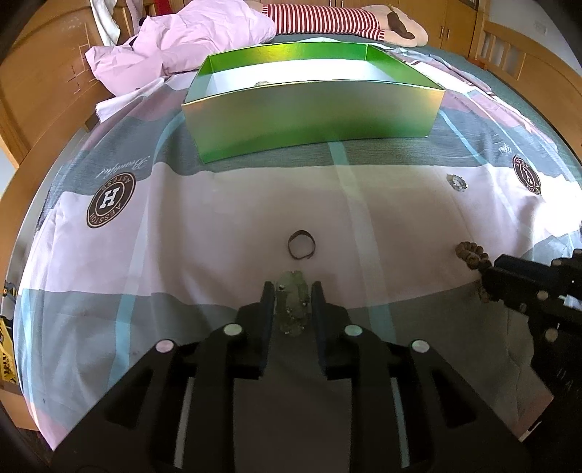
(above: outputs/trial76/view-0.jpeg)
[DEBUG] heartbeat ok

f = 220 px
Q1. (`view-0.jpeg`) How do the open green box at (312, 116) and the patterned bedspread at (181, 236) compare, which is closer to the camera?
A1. patterned bedspread

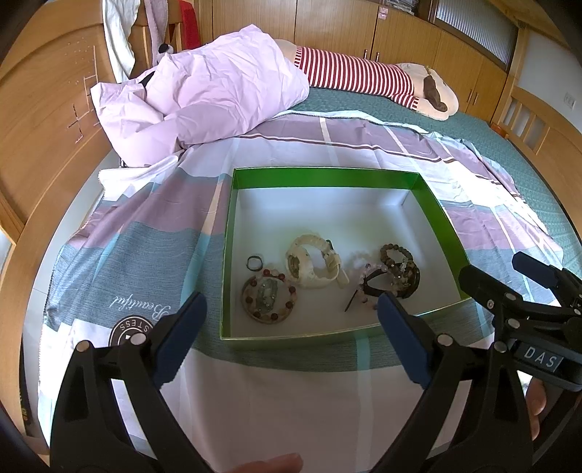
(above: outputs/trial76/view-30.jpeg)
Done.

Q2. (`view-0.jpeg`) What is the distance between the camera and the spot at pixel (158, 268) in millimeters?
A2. 133

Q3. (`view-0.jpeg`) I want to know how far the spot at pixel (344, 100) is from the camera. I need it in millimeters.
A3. 179

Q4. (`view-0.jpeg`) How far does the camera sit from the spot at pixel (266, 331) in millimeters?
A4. 82

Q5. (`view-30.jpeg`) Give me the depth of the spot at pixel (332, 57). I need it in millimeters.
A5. 681

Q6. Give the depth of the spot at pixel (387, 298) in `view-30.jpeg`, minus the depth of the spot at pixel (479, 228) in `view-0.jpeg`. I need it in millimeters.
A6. -61

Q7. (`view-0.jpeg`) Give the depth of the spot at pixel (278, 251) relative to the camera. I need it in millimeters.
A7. 159

